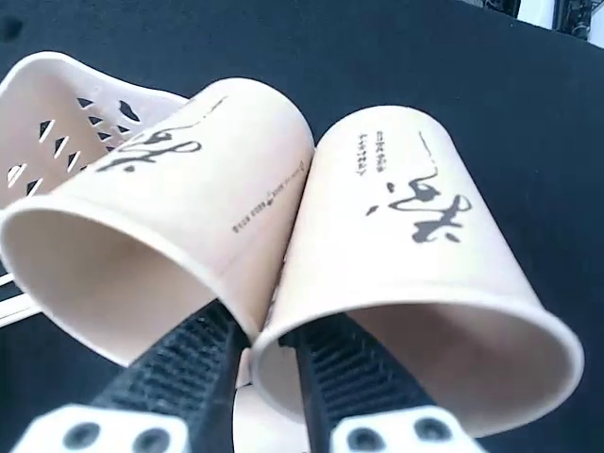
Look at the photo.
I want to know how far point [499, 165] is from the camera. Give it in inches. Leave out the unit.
13.7
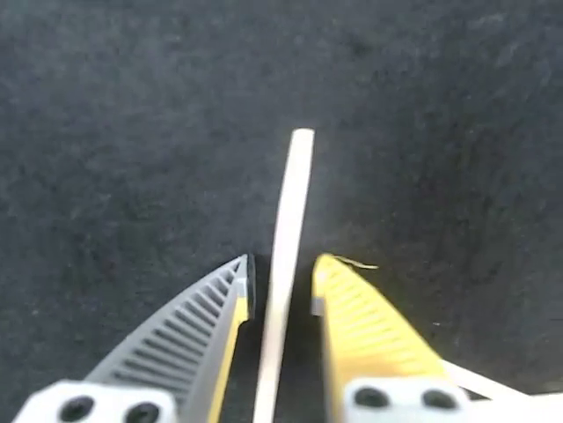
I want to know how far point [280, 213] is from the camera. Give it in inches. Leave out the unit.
5.0
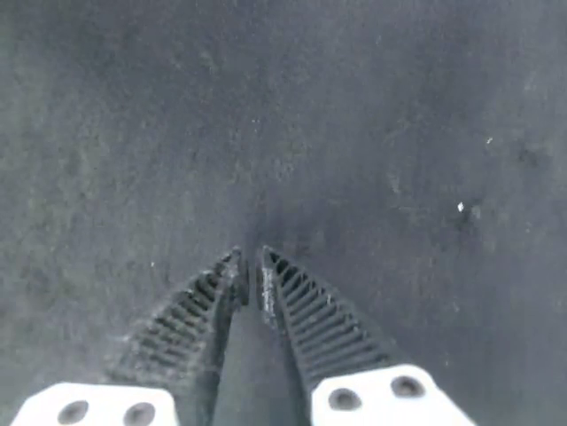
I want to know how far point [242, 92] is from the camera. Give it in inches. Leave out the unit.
5.8
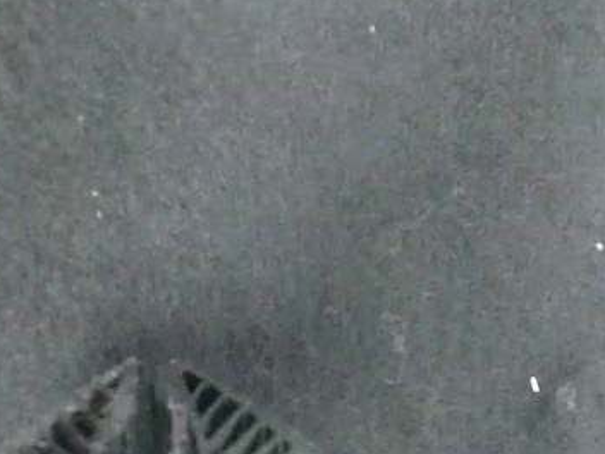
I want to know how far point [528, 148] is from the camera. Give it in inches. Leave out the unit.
6.0
